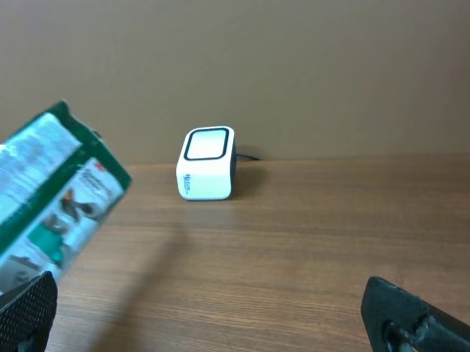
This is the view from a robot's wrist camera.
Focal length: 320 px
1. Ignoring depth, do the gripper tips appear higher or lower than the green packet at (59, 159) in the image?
lower
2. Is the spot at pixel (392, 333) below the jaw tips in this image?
yes
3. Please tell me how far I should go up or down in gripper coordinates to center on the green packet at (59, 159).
down by 4.3 cm
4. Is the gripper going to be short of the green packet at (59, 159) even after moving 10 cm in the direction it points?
yes
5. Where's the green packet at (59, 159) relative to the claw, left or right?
left
